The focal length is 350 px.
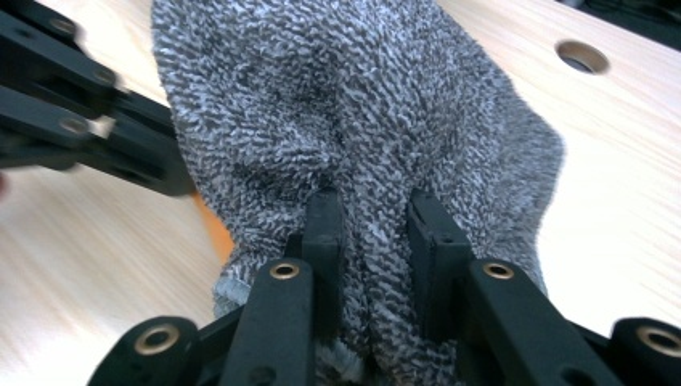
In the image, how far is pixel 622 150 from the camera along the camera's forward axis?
0.873 ft

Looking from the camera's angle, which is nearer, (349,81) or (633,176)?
(349,81)

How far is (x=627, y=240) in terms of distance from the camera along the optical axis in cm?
22.1

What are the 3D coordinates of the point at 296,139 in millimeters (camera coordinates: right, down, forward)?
(-11, -14, 90)

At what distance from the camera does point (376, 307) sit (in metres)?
0.077

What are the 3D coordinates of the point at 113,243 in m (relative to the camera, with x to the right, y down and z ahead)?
(-0.122, 0.028, 0.187)

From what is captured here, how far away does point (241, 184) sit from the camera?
0.089 meters

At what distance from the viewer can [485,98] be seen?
0.451 ft

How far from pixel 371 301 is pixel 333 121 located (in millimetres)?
46

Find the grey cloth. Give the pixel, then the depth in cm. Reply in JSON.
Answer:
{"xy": [362, 103], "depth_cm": 8.7}

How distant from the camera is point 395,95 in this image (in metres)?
0.089

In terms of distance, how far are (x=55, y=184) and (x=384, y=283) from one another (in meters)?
0.217

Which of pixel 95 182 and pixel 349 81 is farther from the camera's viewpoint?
pixel 95 182

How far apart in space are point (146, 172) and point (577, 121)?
0.307 meters

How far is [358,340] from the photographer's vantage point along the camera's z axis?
0.257ft

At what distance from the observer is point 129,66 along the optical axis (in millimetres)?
261

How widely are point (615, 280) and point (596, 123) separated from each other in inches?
5.50
